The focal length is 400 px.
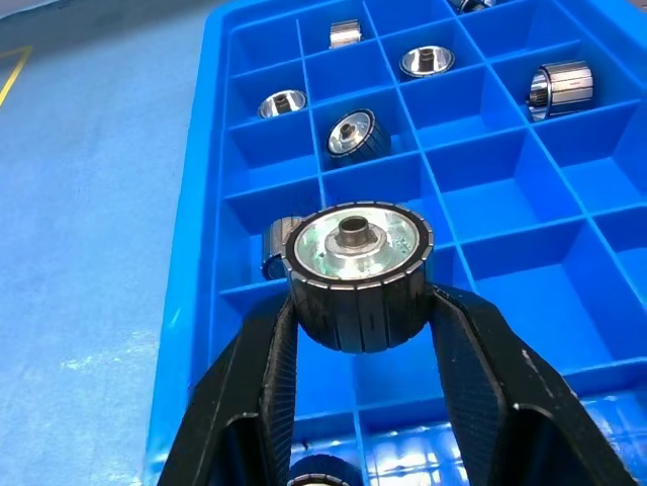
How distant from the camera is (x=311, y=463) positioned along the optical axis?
0.129 metres

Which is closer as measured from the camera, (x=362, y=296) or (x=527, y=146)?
(x=362, y=296)

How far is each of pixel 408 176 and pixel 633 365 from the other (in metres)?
0.120

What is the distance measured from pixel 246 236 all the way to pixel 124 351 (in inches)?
3.89

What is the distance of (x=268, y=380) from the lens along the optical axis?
0.068m

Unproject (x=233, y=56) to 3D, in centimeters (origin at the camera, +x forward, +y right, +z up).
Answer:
(28.7, -6.5, 13.8)

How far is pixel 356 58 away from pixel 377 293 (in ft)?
0.717

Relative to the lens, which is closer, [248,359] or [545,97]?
[248,359]

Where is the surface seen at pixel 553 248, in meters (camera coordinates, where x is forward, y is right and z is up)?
(0.169, 0.099, -0.001)

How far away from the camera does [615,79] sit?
0.621 ft

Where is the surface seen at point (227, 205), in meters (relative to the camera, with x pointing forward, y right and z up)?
(0.205, -0.049, 0.021)

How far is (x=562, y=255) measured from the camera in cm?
17.4

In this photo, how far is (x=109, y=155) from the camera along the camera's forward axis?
13.48 inches

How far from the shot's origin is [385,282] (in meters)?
0.090

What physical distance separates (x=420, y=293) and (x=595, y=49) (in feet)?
0.617

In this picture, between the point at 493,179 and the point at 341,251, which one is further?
the point at 493,179

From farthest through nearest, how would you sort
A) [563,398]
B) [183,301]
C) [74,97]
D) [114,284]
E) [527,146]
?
[74,97]
[114,284]
[527,146]
[183,301]
[563,398]

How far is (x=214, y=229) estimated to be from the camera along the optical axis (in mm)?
186

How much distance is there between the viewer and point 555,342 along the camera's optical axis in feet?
0.539

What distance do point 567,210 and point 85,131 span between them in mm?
398

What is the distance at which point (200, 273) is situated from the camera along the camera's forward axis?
16.1 cm

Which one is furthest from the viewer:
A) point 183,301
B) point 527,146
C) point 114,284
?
point 114,284

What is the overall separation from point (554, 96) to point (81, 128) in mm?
392
